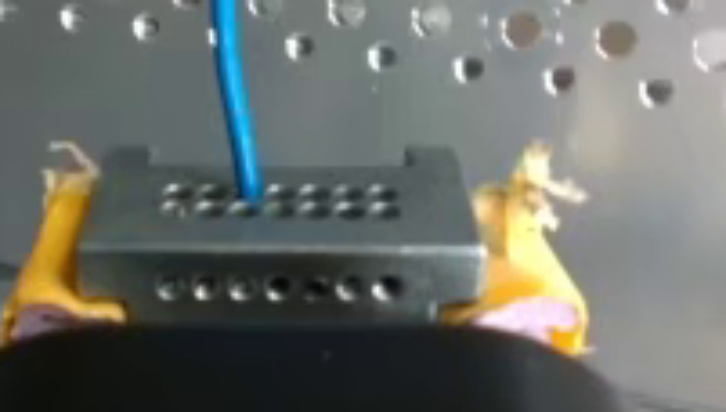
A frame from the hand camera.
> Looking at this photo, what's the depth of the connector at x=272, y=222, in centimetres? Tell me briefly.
The connector at x=272, y=222 lies at roughly 11.6 cm from the camera.
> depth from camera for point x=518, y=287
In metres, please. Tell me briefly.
Looking through the camera, point x=518, y=287 is about 0.117 m away.
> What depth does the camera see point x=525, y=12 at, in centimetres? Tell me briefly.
The z-distance from the camera to point x=525, y=12 is 24.5 cm.
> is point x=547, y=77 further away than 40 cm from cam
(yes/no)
No.
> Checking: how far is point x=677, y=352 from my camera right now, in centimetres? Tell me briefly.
The z-distance from the camera to point x=677, y=352 is 25.0 cm.
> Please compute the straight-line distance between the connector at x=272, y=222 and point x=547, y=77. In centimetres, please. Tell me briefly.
The estimated distance from point x=547, y=77 to the connector at x=272, y=222 is 14.3 cm.
